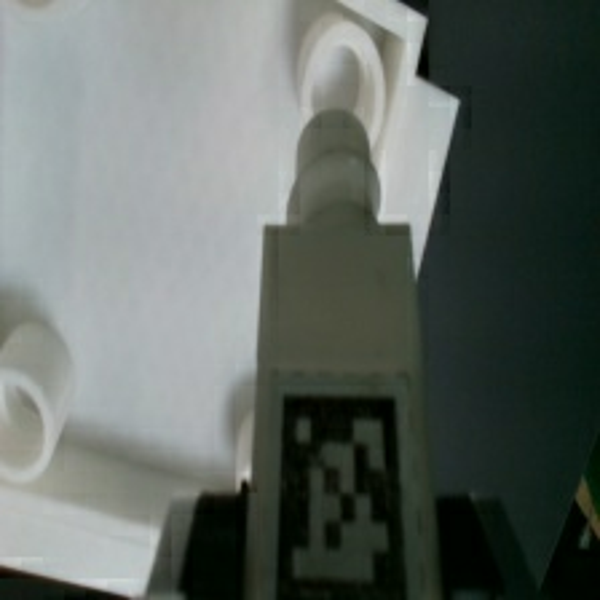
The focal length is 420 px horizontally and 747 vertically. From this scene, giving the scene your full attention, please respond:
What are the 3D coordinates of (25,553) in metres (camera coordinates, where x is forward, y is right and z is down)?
(0.196, -0.130, 0.067)

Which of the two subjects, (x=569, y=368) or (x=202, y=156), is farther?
(x=569, y=368)

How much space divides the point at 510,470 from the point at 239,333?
0.168 meters

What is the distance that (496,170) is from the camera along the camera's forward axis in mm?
208

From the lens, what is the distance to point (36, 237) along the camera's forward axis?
0.188m

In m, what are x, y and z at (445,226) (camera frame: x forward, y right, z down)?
(0.212, 0.071, -0.019)

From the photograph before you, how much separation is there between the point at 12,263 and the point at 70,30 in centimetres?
6.6

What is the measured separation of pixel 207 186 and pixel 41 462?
0.330 feet

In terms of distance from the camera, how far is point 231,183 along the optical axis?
0.192 m

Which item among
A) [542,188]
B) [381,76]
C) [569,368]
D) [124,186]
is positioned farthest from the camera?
[569,368]

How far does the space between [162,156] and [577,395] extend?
238mm

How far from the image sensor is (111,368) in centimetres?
20.6

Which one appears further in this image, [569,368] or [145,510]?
[569,368]

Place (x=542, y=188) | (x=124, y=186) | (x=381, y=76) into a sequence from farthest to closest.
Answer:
(x=542, y=188) → (x=124, y=186) → (x=381, y=76)

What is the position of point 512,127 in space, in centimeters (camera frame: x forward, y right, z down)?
(20.4, 10.0, -4.5)

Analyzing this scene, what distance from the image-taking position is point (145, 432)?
0.216 metres

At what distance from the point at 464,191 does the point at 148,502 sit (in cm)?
17.7

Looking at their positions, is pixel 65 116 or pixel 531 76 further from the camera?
pixel 531 76

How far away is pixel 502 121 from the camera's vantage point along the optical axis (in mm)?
203

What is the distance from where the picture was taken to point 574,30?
0.646 feet

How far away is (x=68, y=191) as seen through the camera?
185 mm

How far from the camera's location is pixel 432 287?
219 millimetres

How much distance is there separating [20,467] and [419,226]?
0.185 meters
